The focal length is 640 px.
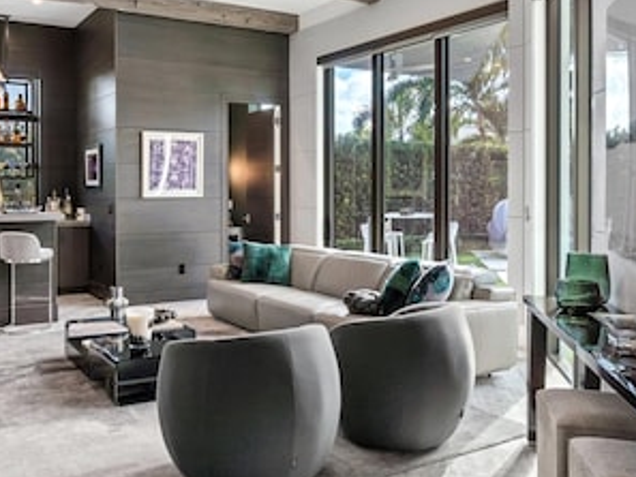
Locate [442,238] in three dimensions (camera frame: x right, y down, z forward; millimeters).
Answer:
(1158, -23, 6565)

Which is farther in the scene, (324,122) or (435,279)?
(324,122)

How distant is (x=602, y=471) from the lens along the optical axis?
226 centimetres

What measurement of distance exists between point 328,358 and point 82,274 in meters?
6.18

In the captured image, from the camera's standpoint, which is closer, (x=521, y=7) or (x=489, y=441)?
(x=489, y=441)

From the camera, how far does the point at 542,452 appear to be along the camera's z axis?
299 cm

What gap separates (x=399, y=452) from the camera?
3.43m

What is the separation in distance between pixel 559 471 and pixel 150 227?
5.67m

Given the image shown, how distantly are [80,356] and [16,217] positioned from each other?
2116mm

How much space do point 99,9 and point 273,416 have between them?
6.27m

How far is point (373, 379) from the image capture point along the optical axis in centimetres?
327

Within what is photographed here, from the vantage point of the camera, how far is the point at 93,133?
25.6 feet

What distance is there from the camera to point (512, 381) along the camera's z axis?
4.80 metres

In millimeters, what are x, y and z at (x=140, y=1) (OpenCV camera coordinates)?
(-2015, -2693, 6853)

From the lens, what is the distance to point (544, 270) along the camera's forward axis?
17.3 ft

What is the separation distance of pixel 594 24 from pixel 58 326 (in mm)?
5145

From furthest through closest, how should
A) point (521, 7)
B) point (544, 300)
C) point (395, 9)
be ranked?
point (395, 9) > point (521, 7) > point (544, 300)

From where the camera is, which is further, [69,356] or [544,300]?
[69,356]

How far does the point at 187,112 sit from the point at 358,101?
207cm

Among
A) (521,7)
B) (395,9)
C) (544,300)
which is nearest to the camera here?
(544,300)

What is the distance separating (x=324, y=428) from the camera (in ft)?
9.64

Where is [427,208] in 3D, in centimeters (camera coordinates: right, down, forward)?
(105, -32, 674)

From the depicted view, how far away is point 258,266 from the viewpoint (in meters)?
6.37
